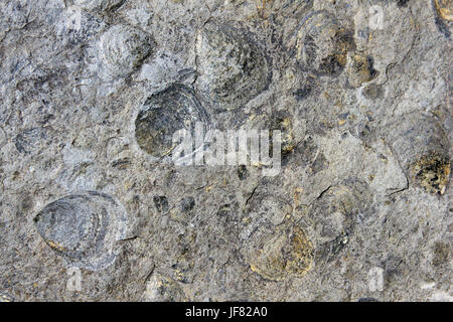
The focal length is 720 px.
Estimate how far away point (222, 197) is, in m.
0.248
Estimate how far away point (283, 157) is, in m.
0.246
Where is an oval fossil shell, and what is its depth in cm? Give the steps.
Location: (83, 228)
Edge pixels: (34, 220), (123, 235)
Span in the image = sqrt((123 - 34)^2 + (235 - 220)^2) = 90 px
Actual span ≈ 3.0 cm
Distance = focal length * actual span / span in the image = 720 * 3.0 / 90 = 24.0 cm
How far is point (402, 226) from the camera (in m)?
0.247
